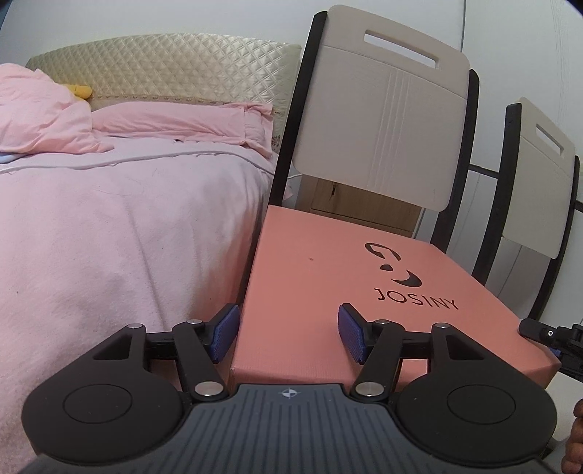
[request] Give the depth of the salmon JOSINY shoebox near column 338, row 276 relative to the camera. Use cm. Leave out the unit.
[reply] 22.2
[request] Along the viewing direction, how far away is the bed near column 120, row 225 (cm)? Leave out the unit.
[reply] 14.1
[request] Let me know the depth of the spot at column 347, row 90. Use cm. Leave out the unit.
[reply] 39.0
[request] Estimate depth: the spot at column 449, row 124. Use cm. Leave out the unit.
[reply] 39.7
